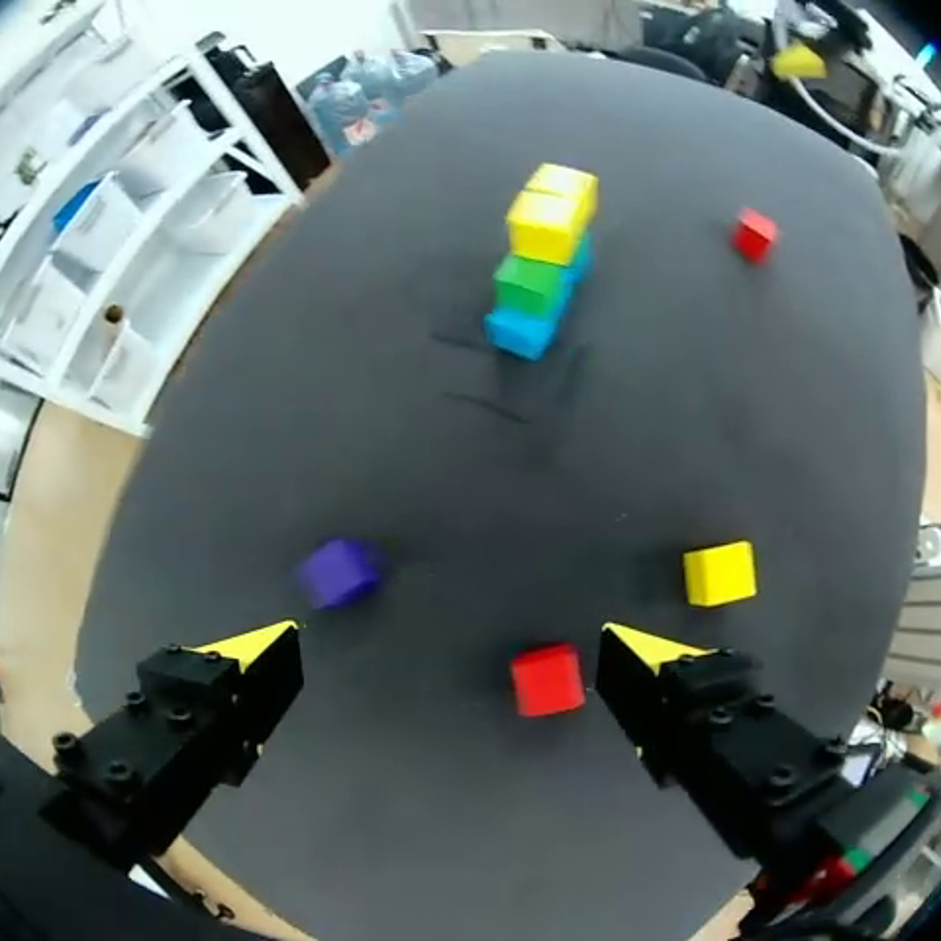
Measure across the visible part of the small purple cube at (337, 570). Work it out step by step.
True size ≈ 3.6 cm
Endpoints: (325, 543), (351, 600)
Size in the image = √((351 − 325)² + (600 − 543)²) = 63 px
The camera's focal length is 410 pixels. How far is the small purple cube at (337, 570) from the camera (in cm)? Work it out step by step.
Depth = focal length × true size ÷ size in the image = 410 × 3.6 ÷ 63 = 23.4 cm
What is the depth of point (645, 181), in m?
0.282
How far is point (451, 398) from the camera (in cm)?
27.0
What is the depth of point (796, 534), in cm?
19.5
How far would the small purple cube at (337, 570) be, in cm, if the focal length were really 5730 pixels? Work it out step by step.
Depth = focal length × true size ÷ size in the image = 5730 × 3.6 ÷ 63 = 327.4 cm
